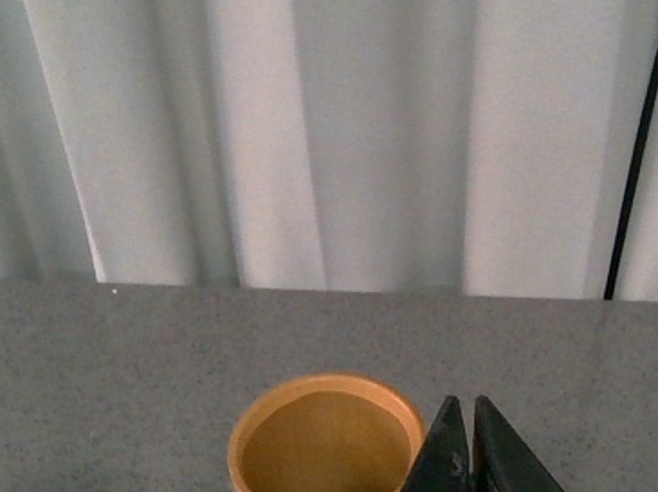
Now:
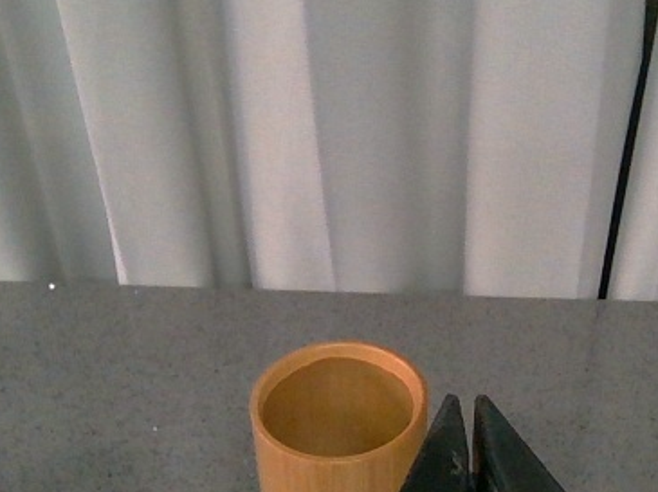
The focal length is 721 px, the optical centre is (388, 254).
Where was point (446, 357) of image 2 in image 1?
[444, 366]
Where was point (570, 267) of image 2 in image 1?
[576, 266]
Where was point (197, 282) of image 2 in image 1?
[179, 279]
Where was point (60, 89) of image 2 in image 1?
[29, 74]
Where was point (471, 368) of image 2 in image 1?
[471, 377]
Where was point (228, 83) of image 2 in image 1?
[209, 69]
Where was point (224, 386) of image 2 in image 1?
[207, 398]
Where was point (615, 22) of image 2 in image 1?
[631, 7]
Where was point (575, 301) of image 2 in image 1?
[581, 302]
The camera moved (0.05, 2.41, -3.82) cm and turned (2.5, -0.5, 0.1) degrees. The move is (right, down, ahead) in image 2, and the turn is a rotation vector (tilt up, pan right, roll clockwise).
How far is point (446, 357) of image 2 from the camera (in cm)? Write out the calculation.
In image 1: (444, 366)
Lens distortion: small
With the camera's turn undone = (444, 366) rotated by (-2.5, 0.5, -0.1) degrees = (451, 398)
Shift in y = 398 - 357 = 41 px
Pixels from centre = 398 - 254 = 144 px
Depth = (focal length * move down - pixels from centre * move ahead) / shift = (721 * 2.41 - 144 * (-3.82)) / 41 = (1737.61 - (-550.08)) / 41 = 2287.69 / 41 = 55.8 cm
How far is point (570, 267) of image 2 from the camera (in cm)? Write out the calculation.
In image 1: (576, 266)
Lens distortion: small
With the camera's turn undone = (576, 266) rotated by (-2.5, 0.5, -0.1) degrees = (583, 297)
Shift in y = 297 - 267 = 30 px
Pixels from centre = 297 - 254 = 43 px
Depth = (focal length * move down - pixels from centre * move ahead) / shift = (721 * 2.41 - 43 * (-3.82)) / 30 = (1737.61 - (-164.26)) / 30 = 1901.87 / 30 = 63.4 cm
